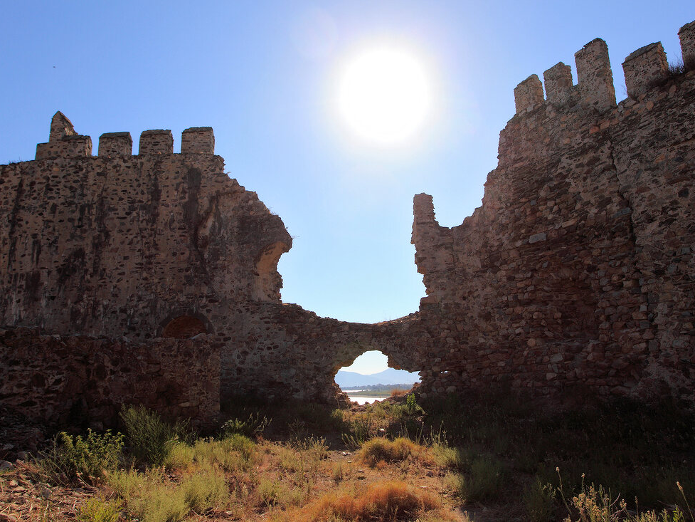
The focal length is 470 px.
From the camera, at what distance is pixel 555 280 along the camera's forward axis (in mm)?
8655

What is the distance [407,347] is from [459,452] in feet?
13.2

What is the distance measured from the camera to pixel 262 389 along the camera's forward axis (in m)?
10.8

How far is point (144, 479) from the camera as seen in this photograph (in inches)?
189

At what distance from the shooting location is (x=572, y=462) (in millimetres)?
5536

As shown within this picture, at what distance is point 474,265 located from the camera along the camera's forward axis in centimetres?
1010

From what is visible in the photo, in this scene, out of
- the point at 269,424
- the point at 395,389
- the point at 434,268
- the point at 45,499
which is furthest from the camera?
the point at 395,389

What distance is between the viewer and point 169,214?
12305 millimetres

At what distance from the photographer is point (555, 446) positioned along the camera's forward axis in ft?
20.4

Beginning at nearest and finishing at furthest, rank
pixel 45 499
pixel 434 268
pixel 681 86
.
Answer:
1. pixel 45 499
2. pixel 681 86
3. pixel 434 268

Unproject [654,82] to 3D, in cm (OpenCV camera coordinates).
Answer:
(508, -295, 763)

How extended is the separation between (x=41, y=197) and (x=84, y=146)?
5.68ft

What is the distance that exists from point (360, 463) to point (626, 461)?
3324mm

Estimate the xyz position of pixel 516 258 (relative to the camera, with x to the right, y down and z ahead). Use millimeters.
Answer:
(3388, -56, 9337)

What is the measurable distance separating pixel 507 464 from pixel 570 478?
3.56 ft

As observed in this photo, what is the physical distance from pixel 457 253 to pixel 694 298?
4628mm

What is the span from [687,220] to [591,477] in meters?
4.26

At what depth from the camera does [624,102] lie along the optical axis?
26.5ft

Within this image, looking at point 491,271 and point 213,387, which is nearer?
point 213,387

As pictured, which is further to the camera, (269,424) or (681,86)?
(269,424)

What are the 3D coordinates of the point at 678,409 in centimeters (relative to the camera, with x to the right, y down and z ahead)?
(457, 204, 637)

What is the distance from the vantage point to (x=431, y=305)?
10.4 metres

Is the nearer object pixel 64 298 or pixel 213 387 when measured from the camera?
pixel 213 387
